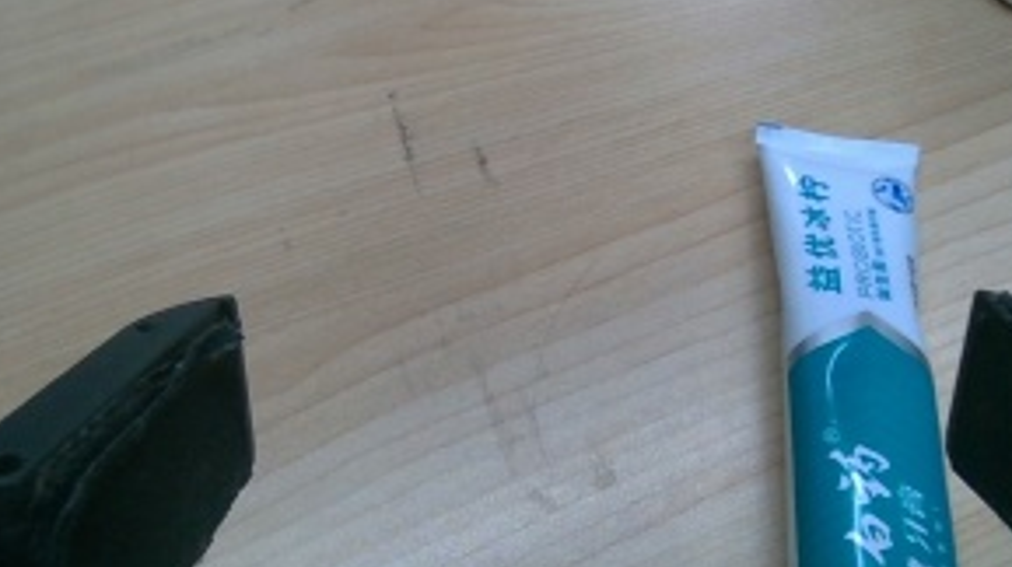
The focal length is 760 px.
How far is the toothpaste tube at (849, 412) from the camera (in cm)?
16.7
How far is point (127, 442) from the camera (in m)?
0.067
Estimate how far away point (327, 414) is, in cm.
20.1
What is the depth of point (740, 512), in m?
0.181
